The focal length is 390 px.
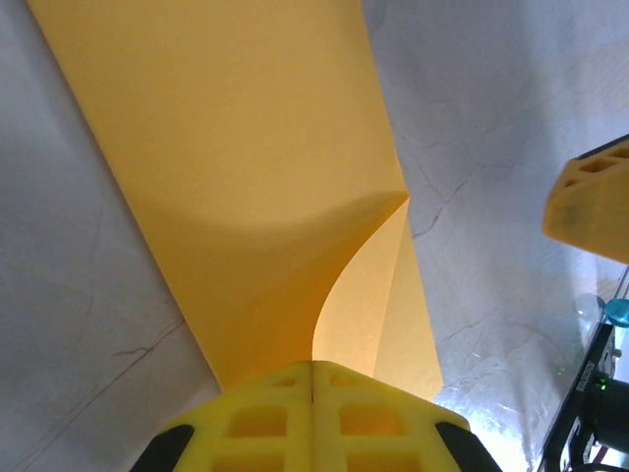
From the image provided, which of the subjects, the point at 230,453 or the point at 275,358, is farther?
the point at 275,358

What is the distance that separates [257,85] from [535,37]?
0.215 meters

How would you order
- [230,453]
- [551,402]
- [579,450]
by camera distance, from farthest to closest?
[579,450] > [551,402] > [230,453]

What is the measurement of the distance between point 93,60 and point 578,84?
35.0cm

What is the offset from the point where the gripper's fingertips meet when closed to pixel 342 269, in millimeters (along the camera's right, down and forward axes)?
(11, -24, 38)

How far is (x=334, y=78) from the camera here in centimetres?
12.1

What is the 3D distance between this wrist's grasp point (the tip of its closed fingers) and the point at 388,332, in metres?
0.066

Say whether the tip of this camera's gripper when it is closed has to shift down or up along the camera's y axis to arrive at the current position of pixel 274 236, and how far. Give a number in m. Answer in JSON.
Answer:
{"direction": "up", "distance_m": 0.035}

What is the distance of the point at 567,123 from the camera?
0.944 feet

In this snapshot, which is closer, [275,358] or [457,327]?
[275,358]

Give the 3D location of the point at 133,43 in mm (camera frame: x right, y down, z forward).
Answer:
(-37, -41, 81)

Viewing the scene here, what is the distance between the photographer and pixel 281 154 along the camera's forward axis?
0.359 feet

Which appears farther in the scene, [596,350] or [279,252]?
[596,350]

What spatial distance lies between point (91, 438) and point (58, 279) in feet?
0.115

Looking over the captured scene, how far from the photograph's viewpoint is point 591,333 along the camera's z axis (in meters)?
0.393

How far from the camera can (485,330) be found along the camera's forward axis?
0.213 m

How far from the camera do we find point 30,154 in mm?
71

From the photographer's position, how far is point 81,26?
7.4 cm

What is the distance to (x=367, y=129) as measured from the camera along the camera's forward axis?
0.133 meters

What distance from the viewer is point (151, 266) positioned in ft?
0.286

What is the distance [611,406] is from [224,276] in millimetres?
406

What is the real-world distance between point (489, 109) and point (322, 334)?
0.149 meters

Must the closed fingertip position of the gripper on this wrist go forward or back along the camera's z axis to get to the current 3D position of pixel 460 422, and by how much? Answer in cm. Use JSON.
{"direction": "back", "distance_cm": 2.8}

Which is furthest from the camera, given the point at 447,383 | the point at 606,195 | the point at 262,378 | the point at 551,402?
the point at 551,402

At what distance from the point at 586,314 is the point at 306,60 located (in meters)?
0.394

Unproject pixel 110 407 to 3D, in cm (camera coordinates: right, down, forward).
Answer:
(-4.3, 3.7, 8.3)

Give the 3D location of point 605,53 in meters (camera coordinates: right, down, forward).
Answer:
(0.270, -0.167, 0.348)
